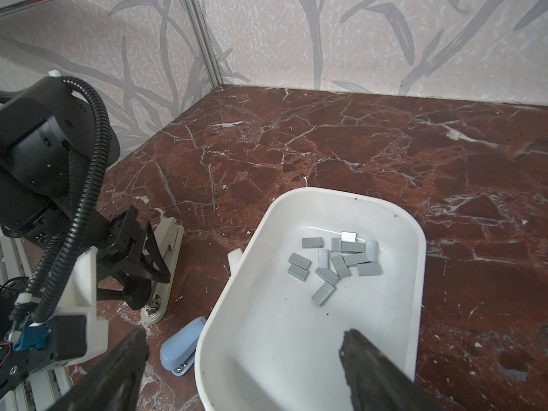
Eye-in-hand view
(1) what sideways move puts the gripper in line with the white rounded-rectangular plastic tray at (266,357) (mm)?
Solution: 29 mm right
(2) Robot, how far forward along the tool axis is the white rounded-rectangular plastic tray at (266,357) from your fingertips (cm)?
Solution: 9.4 cm
